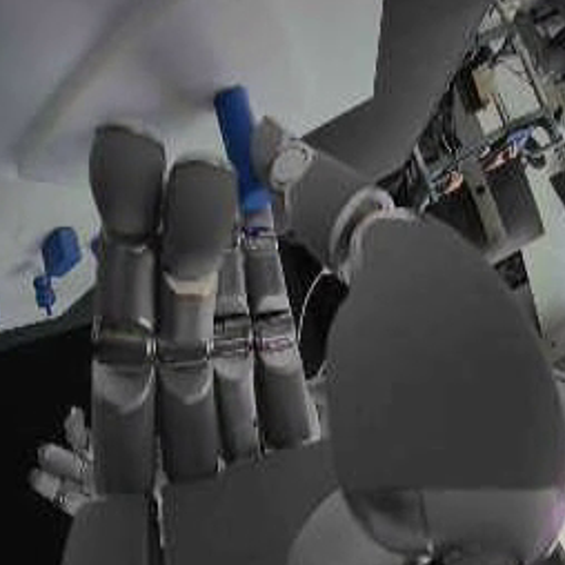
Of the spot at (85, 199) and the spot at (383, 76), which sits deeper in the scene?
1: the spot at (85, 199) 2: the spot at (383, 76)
2
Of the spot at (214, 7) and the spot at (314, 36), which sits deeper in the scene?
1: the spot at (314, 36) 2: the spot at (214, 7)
1
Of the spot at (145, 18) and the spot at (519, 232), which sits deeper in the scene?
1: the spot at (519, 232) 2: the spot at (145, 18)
1
